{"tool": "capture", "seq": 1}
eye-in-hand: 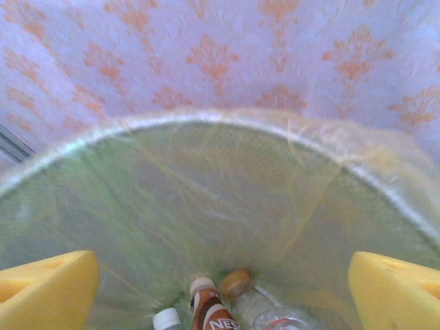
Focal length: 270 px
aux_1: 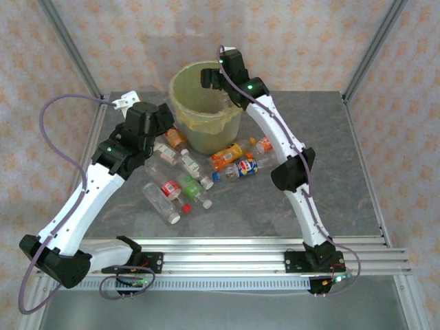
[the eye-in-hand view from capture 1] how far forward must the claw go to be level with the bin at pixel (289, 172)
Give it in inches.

2.4 inches.

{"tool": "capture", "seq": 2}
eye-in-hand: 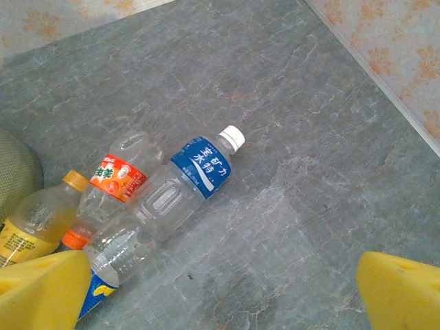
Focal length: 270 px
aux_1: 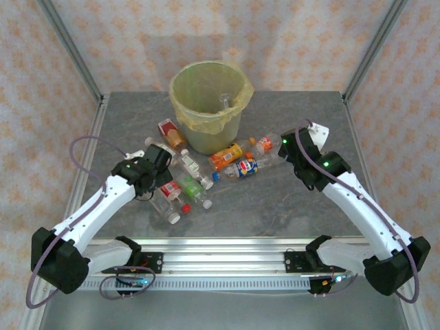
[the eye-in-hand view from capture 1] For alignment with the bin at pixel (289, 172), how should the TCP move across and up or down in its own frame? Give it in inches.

Right by 1.4 inches and up by 0.2 inches.

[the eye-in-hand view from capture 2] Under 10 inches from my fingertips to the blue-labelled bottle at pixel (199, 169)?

Yes.

